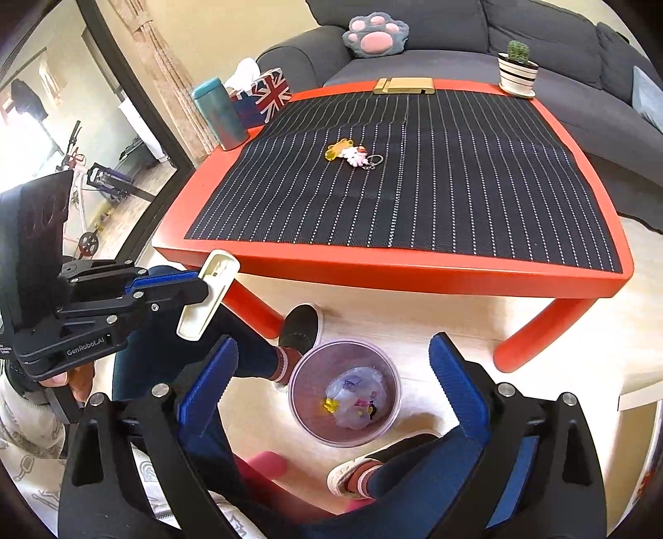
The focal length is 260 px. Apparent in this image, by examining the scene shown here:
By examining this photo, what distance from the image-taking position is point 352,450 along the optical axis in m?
0.52

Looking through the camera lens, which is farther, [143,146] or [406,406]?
[143,146]

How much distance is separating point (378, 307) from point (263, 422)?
0.47m

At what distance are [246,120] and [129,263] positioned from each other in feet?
1.51

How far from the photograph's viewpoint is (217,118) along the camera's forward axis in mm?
403

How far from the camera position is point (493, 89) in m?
0.38

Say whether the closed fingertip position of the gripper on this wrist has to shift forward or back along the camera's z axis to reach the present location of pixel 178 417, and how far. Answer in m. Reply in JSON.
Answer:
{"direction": "back", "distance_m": 0.070}

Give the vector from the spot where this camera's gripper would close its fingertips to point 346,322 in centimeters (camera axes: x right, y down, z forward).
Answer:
(4.2, 11.3, 57.8)

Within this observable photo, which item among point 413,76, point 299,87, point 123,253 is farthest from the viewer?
point 123,253

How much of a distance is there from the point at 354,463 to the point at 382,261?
1.628 feet

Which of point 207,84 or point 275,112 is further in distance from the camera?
point 275,112

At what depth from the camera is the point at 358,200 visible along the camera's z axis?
0.28 meters

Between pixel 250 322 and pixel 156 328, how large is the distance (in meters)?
0.44

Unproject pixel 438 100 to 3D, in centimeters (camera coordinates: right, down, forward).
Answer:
(20.3, -31.9, 37.6)

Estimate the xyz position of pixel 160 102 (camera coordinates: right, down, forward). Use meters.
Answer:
(-1.019, -0.994, 1.019)

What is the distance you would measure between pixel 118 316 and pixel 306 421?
419 millimetres

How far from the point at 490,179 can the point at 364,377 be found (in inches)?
20.08

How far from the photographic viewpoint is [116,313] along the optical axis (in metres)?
0.10

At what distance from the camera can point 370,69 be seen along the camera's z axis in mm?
667

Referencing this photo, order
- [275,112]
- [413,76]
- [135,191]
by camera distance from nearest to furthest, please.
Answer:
[275,112], [413,76], [135,191]

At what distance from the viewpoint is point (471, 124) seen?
1.023 feet

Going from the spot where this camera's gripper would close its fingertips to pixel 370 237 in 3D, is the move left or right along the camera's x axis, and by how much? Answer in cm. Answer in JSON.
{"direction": "right", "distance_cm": 3.7}

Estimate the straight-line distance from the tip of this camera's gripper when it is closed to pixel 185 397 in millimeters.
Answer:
80

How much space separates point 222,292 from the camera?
163 mm

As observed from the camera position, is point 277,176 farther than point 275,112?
No

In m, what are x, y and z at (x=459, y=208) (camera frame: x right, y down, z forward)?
(0.133, -0.063, 0.236)

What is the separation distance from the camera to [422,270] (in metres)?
0.22
